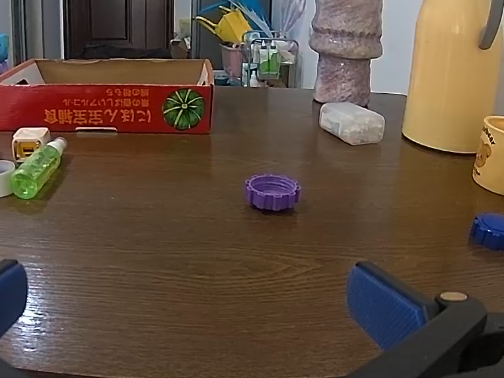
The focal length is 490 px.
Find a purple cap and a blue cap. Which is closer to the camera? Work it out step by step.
Purple cap: at (272, 192), depth ≈ 47.6 cm
Blue cap: at (495, 232), depth ≈ 39.6 cm
Depths: 39.6 < 47.6
Closer: blue cap
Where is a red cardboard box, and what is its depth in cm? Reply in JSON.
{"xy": [102, 105], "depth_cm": 68.7}
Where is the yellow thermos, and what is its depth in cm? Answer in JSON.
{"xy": [456, 49], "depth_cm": 60.6}
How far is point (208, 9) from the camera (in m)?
3.189
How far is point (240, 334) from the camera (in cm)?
30.9
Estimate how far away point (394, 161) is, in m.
0.614
